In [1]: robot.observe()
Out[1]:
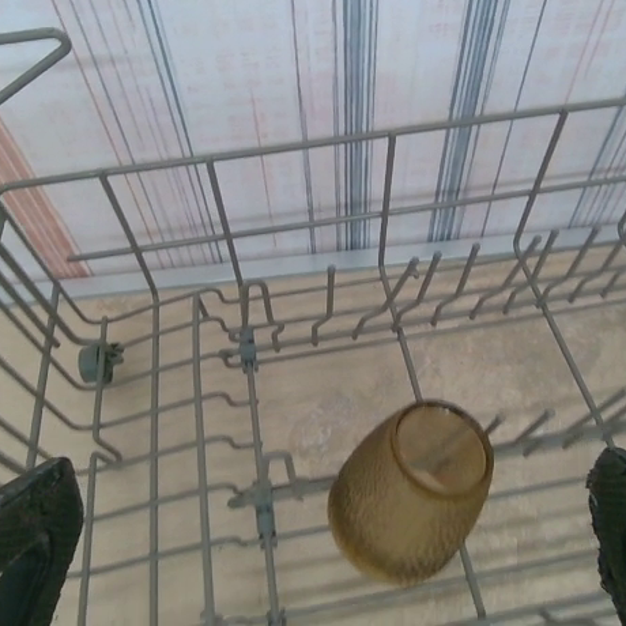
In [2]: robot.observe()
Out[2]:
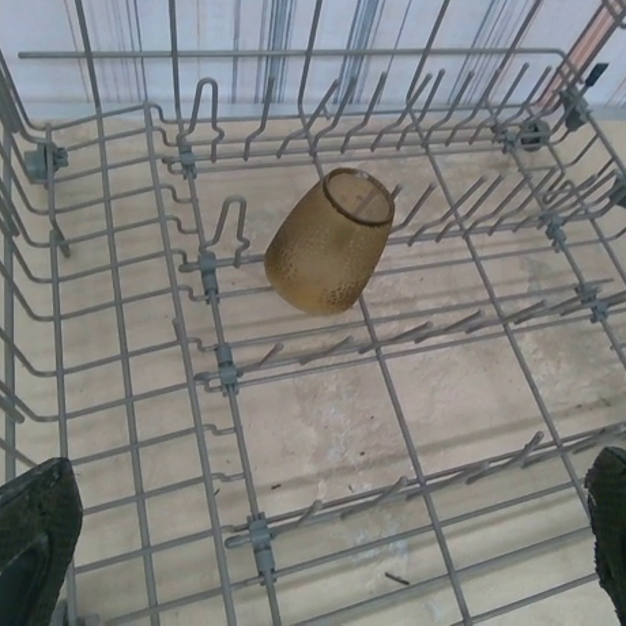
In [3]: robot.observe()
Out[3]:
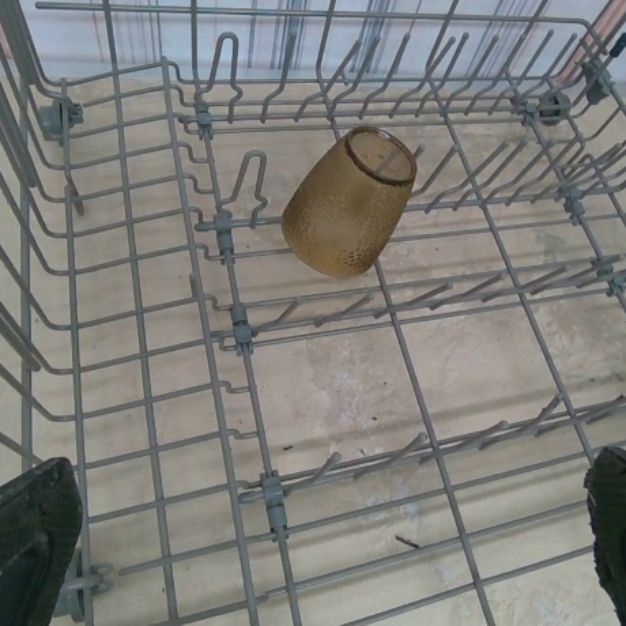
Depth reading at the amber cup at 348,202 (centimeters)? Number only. 32.2
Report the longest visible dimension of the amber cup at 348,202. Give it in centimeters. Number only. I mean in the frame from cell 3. 9.9
